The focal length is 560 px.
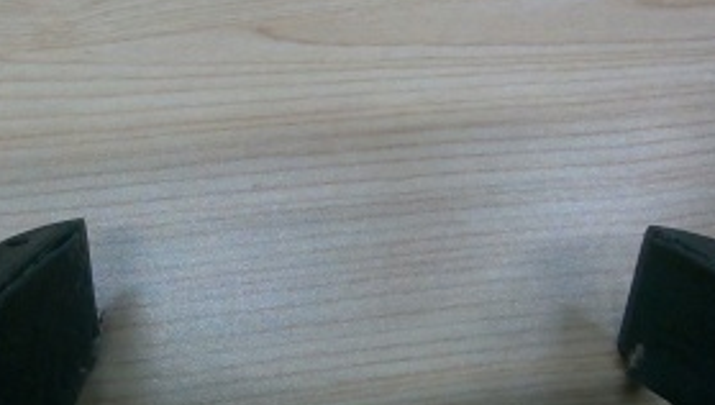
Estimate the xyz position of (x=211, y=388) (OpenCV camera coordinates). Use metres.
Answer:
(-0.032, 0.040, 0.117)

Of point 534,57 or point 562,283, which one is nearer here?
point 562,283

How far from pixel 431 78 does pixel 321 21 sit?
0.110 ft

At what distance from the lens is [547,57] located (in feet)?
0.502

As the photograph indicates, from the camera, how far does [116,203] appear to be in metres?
0.129

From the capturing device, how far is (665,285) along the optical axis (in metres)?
0.090

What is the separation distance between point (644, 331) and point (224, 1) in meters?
0.127

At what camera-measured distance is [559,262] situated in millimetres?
133

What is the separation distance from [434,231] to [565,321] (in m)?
0.035

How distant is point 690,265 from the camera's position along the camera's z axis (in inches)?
3.35

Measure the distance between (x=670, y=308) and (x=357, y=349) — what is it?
0.198ft

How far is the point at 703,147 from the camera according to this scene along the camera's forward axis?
147 millimetres

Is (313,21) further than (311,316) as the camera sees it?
Yes

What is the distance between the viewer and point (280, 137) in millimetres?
138

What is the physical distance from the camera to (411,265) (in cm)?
13.0

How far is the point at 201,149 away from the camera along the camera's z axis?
0.135 metres

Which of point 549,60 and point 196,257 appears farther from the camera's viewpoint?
point 549,60

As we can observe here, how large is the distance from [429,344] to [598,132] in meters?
0.070

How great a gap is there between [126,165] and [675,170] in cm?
13.5

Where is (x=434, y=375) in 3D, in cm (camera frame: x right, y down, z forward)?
(1.7, 3.8, 12.2)

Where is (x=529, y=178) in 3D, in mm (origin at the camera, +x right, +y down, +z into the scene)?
(41, -6, 140)
